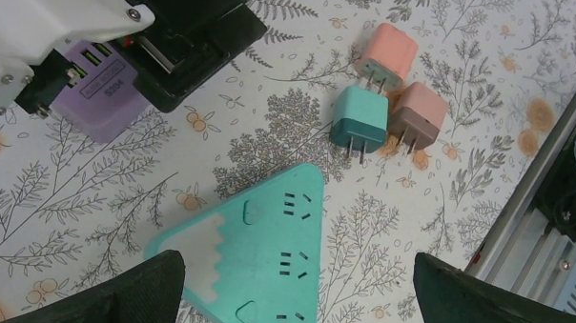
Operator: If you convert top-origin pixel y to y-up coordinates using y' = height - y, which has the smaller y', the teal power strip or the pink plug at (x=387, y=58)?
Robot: the teal power strip
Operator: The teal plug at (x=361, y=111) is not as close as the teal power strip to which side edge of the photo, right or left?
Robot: left
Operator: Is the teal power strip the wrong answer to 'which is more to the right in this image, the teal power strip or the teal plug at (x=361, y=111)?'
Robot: yes
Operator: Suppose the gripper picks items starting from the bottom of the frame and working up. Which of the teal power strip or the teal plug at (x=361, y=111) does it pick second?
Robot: the teal plug
